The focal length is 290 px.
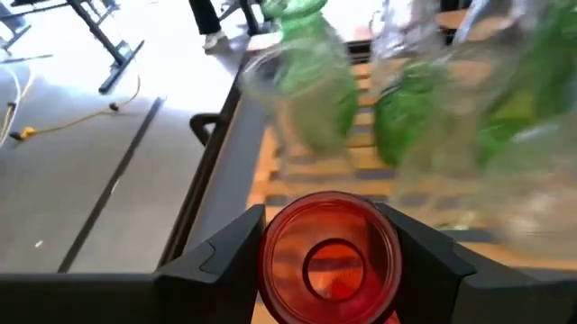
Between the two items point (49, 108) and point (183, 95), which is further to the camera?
point (49, 108)

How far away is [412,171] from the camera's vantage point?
247 mm

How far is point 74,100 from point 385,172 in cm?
300.8

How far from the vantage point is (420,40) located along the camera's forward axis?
0.246 metres

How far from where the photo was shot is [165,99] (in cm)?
219.1

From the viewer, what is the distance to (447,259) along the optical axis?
6.4cm

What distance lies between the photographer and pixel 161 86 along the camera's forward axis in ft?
7.556

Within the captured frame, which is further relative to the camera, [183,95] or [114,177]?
[183,95]

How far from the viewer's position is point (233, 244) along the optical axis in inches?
2.84

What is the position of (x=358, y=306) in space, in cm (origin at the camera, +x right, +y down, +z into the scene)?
(1.9, 3.9, 8.0)

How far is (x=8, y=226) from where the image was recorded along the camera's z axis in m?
1.747

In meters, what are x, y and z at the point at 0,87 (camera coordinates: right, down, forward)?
(-2.867, -0.764, 2.856)

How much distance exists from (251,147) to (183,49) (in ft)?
7.903

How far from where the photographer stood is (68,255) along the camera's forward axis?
1542mm

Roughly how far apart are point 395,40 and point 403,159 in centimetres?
10.4

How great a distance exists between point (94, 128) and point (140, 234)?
3.769 feet

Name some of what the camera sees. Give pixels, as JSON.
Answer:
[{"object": "small red glass vase", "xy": [329, 256]}]

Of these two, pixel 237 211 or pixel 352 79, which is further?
pixel 237 211
